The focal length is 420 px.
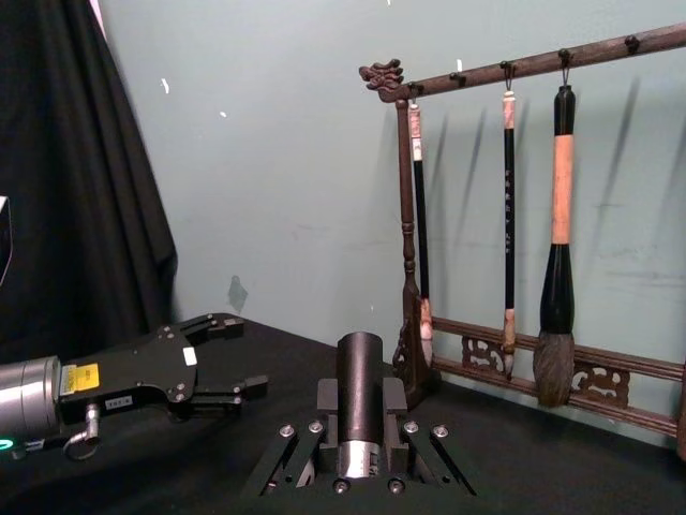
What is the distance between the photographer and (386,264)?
0.542 m

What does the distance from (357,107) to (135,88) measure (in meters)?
0.601

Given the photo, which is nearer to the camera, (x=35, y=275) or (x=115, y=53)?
(x=35, y=275)

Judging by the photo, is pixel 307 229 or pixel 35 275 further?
pixel 35 275

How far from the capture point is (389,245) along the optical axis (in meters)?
0.531

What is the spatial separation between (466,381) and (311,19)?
48.3 cm

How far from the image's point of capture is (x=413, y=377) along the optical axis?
45.6 centimetres

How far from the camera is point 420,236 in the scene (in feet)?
1.329

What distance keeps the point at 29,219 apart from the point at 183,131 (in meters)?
0.349

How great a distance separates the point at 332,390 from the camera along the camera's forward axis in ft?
0.500

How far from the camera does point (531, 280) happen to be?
1.362 feet

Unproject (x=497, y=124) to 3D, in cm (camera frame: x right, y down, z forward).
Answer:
(15.1, -12.7, 40.2)

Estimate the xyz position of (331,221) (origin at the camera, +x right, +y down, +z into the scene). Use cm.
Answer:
(-1.2, -5.1, 59.0)

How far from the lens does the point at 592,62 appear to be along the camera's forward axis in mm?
290

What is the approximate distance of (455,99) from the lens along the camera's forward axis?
0.423 meters

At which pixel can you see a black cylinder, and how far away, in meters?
[359,392], 0.153 meters

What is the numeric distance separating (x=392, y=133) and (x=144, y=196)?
618mm

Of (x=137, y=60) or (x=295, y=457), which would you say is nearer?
(x=295, y=457)
